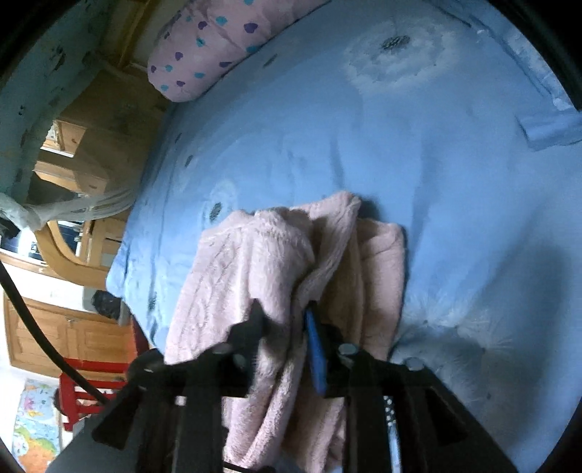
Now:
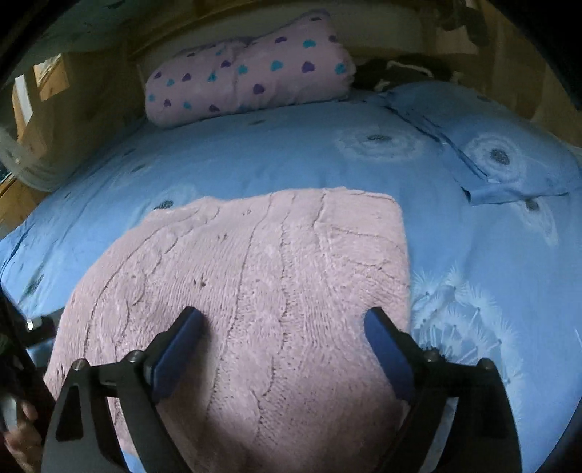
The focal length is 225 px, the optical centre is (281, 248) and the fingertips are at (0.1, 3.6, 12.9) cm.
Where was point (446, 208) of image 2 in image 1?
[495, 163]
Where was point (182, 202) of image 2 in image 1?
[227, 204]
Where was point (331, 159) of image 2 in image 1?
[343, 103]
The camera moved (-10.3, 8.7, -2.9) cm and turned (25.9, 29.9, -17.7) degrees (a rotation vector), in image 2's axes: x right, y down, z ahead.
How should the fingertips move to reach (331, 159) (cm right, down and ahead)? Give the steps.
Same point in image 1: (343, 103)
Lens distortion: too large to triangulate
Estimated depth ≈ 31.2 cm
Right of the camera ≈ 7.6 cm
Down from the camera ≈ -13.2 cm
Offset = (right, down, depth) − fingertips = (7.6, -13.2, 31.2) − (0.1, 3.6, 12.9) = (7.5, -16.8, 18.3) cm
If I closed now, would that point be between the fingertips? no
